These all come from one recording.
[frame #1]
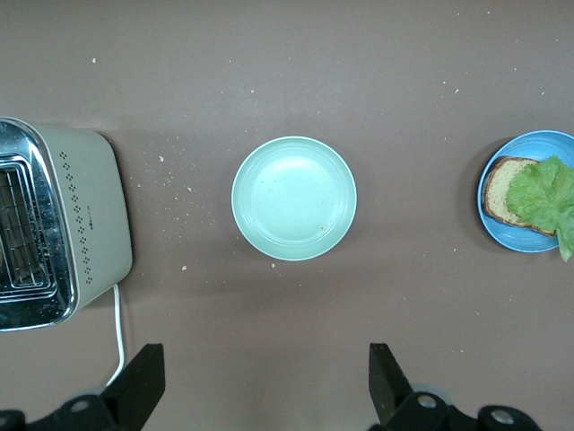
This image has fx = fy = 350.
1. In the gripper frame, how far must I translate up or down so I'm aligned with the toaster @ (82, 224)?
Seen from the wrist camera, the toaster @ (82, 224) sits off the gripper axis vertically, at 3.2 centimeters up.
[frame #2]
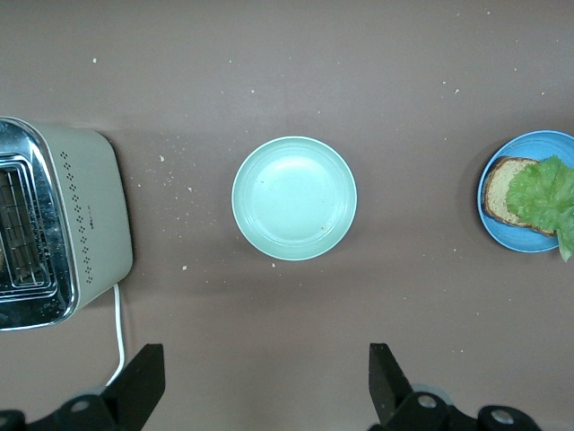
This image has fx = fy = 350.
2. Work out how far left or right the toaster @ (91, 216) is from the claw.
The sideways correction needed to align the end effector with the toaster @ (91, 216) is 25.0 centimeters left.
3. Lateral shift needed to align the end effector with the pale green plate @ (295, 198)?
Measured left/right from the fingertips, the pale green plate @ (295, 198) sits 1.8 centimeters right.
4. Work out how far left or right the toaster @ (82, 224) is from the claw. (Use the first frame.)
The lateral shift required before the jaws line up with the toaster @ (82, 224) is 24.9 centimeters left.
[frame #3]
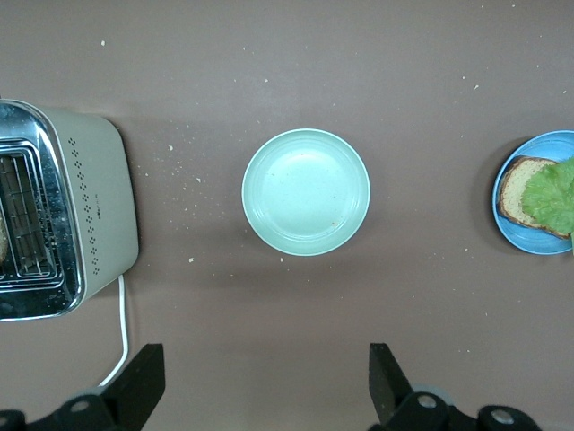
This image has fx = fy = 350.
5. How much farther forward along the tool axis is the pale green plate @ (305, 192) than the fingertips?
Projected onto the approach axis, the distance from the fingertips to the pale green plate @ (305, 192) comes to 39.9 centimeters.
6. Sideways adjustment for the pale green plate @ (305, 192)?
Taken left-right from the claw, the pale green plate @ (305, 192) is located 3.4 centimeters right.
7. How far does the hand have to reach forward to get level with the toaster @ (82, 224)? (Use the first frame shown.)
Counting only the direction the gripper points, the toaster @ (82, 224) is ahead of the jaw tips by 26.8 centimeters.
